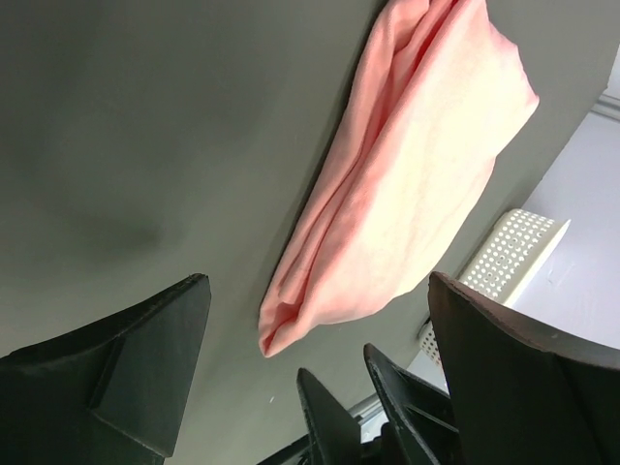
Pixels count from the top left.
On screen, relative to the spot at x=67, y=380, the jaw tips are higher.
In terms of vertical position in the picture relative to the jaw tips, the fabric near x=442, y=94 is further up.
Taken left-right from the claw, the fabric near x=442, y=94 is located 6.8 centimetres to the right.
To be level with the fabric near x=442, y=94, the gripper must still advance 11.0 centimetres.
